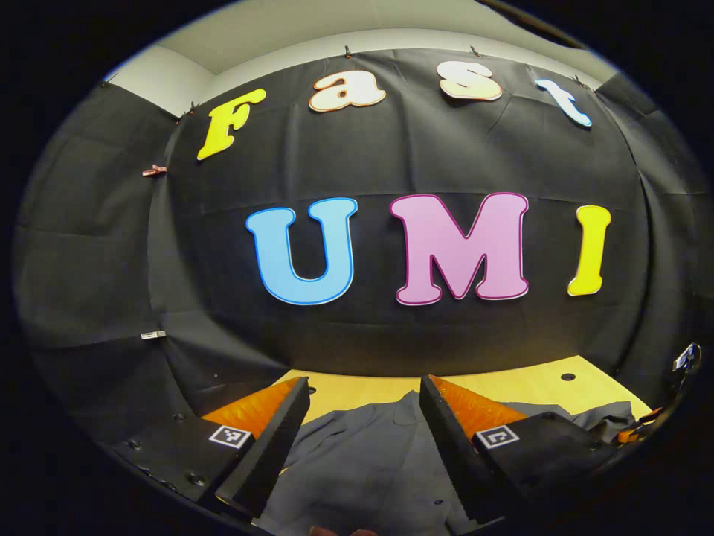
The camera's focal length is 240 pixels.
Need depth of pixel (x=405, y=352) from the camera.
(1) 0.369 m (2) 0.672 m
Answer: (2)
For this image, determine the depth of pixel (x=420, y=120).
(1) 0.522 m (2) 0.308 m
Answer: (1)
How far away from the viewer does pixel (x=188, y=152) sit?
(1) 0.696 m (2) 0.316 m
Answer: (1)
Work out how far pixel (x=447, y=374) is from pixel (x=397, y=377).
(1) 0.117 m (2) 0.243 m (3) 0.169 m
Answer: (3)
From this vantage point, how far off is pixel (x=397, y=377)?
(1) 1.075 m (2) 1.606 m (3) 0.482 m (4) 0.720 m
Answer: (4)
